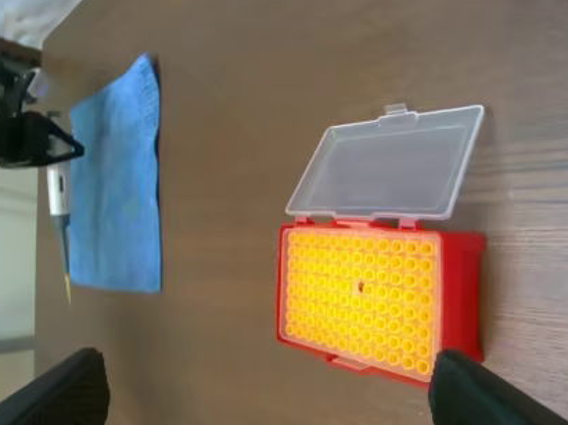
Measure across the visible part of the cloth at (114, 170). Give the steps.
Real span ≈ 30.2 cm
Opposite edges: (114, 82), (116, 290)
Apparent span = sqrt((116 - 114)^2 + (290 - 82)^2) = 208 px
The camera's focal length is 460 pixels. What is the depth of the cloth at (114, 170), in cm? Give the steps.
Distance = focal length * real span / apparent span = 460 * 30.2 / 208 = 66.8 cm
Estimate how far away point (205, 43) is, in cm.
50.3
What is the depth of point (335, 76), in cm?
36.9
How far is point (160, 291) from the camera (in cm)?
55.7
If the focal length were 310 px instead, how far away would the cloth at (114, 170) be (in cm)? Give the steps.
Distance = focal length * real span / apparent span = 310 * 30.2 / 208 = 45.0 cm
